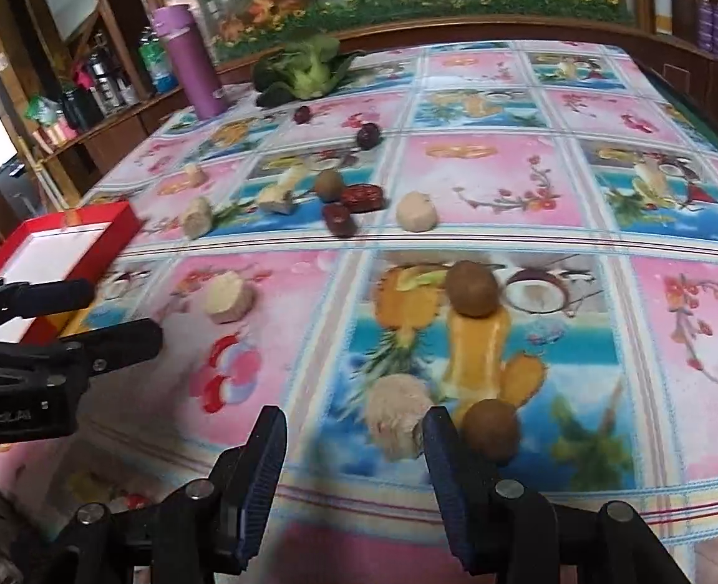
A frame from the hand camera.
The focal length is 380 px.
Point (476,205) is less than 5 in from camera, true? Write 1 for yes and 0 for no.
0

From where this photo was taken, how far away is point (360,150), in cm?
31.1 cm

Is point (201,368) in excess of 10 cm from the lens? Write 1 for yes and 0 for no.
1

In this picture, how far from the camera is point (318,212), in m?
0.257 m

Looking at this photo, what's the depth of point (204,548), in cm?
5.8 cm

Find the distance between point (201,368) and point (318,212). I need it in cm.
13.1 cm

